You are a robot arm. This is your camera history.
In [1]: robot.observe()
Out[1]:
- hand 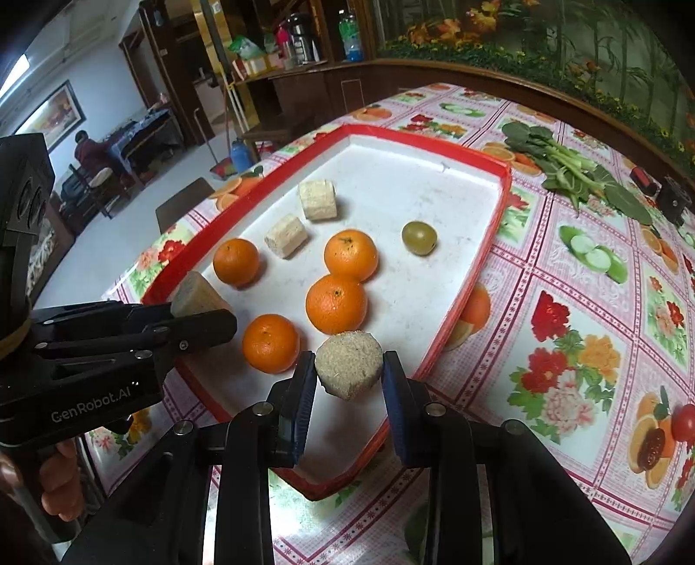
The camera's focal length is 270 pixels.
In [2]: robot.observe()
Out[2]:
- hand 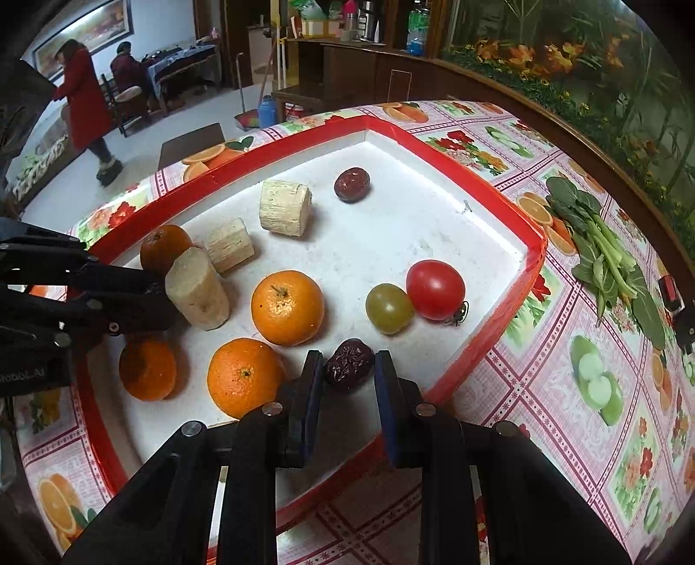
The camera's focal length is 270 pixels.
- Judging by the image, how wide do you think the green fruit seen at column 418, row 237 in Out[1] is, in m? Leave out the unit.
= 0.026
